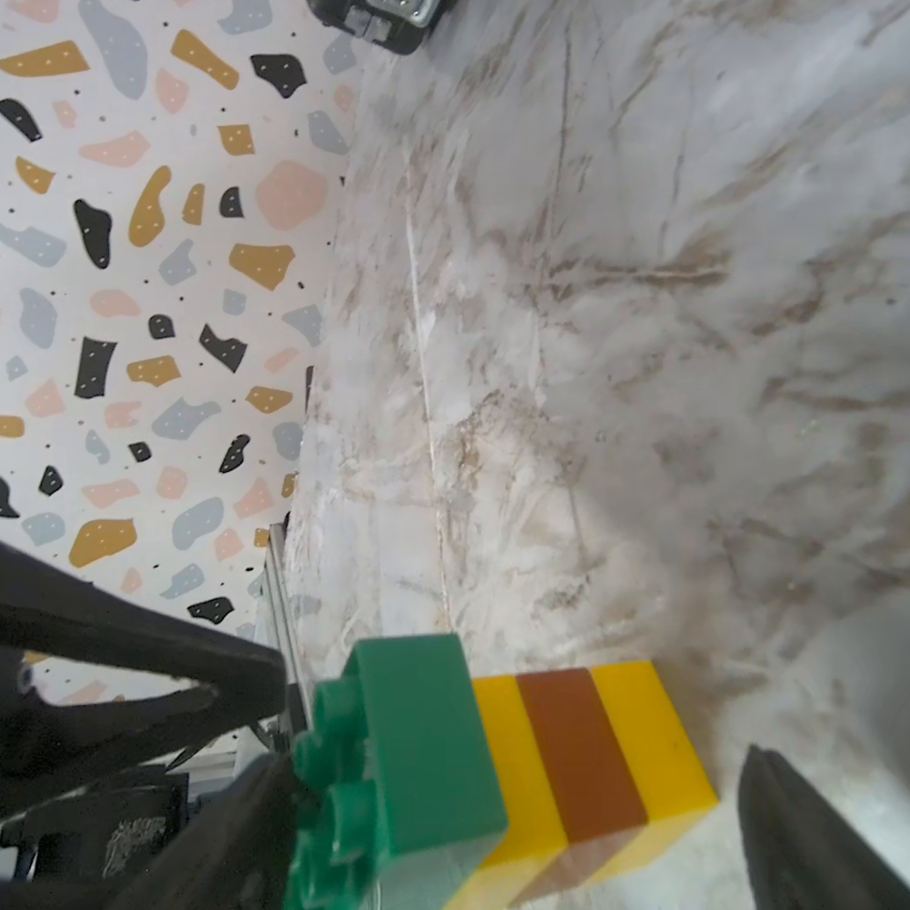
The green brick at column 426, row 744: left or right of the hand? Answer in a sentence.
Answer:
The green brick at column 426, row 744 lies to the gripper's left.
